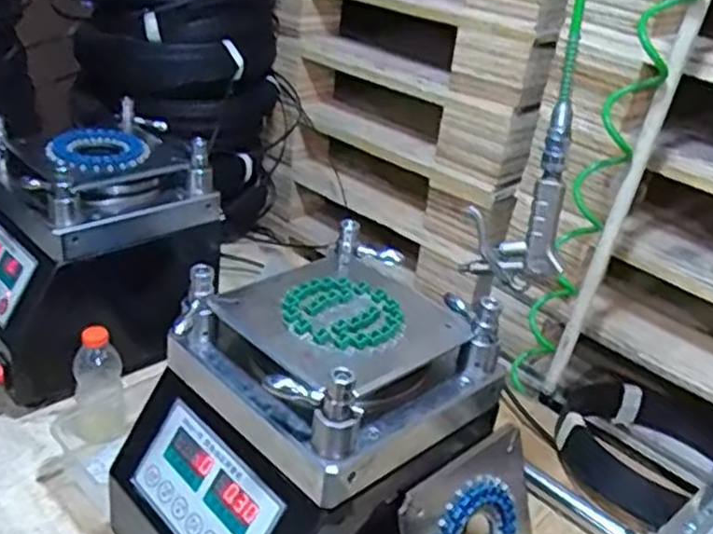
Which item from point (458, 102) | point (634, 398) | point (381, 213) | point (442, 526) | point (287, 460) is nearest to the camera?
point (287, 460)

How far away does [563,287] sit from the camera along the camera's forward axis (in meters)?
1.03

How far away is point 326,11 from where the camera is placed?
1336 mm

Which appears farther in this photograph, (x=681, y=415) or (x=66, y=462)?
(x=681, y=415)

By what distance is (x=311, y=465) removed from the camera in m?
0.54

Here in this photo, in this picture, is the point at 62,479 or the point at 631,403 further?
the point at 631,403

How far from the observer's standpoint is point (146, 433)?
25.95 inches

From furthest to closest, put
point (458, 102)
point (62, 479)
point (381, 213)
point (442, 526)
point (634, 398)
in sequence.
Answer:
point (381, 213), point (458, 102), point (634, 398), point (62, 479), point (442, 526)

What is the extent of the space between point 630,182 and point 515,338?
0.34m

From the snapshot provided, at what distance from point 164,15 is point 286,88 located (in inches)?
11.05

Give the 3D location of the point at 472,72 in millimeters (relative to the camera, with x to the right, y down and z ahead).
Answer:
(170, -287, 1090)

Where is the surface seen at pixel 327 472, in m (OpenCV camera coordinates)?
(-0.021, 0.147, 0.528)

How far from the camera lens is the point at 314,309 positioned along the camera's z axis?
24.74 inches

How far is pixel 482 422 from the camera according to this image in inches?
26.41

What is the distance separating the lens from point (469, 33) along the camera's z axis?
3.483 feet

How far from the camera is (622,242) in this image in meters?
0.98

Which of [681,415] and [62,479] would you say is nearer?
[62,479]

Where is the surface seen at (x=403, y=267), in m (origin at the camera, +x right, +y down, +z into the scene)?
(0.082, 0.000, 1.284)

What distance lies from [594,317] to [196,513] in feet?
2.11

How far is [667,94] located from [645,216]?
0.26 metres

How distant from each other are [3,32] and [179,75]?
251 mm

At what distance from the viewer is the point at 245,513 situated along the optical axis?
22.75 inches

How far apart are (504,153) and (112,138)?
0.56 meters
